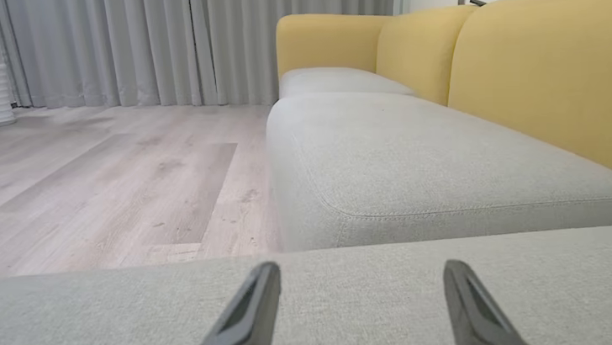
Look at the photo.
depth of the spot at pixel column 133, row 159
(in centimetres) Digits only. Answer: 199.1
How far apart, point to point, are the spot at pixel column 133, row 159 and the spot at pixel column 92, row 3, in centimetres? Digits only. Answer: 183.9
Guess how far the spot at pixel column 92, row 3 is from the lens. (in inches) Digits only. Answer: 128.7
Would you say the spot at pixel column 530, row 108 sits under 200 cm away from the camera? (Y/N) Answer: Y.
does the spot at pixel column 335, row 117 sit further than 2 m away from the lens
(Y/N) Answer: N.
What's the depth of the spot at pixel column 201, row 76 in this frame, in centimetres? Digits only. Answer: 343.3
